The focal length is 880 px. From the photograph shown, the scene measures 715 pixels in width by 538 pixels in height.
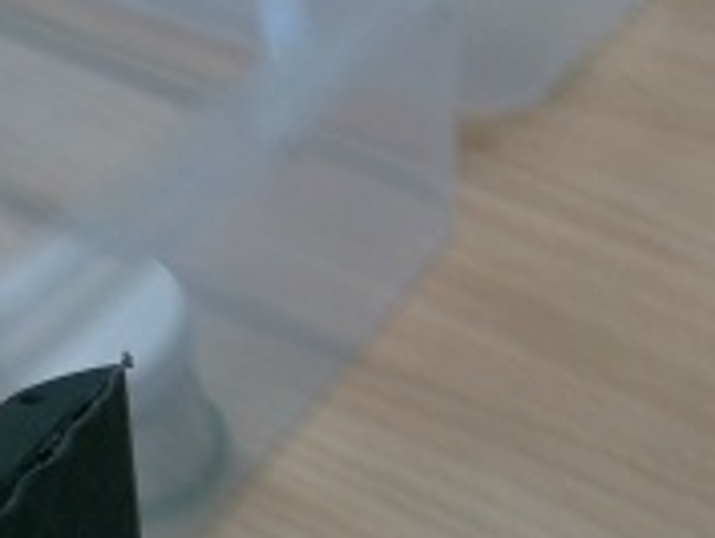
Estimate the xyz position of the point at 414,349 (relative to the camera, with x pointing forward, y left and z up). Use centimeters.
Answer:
(24.6, -1.6, -2.3)

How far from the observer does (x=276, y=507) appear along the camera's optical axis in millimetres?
214

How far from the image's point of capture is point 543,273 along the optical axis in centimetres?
26.3

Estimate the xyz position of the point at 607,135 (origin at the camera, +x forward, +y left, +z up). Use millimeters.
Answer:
(307, -88, 46)

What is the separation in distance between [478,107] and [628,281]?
95 mm

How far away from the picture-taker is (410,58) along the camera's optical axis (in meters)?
0.222

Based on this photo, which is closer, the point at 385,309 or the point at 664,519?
the point at 664,519

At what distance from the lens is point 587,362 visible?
23.8 centimetres

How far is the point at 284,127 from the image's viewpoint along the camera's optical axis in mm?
167

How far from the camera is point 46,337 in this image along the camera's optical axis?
0.437 ft

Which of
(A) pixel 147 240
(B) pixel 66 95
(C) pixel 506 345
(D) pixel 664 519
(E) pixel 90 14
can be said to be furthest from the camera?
(E) pixel 90 14

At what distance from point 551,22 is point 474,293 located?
12.7 centimetres

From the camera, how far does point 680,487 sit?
208mm

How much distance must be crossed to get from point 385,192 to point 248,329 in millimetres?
56

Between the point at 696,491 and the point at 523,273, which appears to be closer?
the point at 696,491

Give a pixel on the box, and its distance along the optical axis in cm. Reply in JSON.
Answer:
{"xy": [232, 111], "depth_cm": 16.3}

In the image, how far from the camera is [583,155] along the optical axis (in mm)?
300

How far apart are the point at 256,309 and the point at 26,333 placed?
0.086m
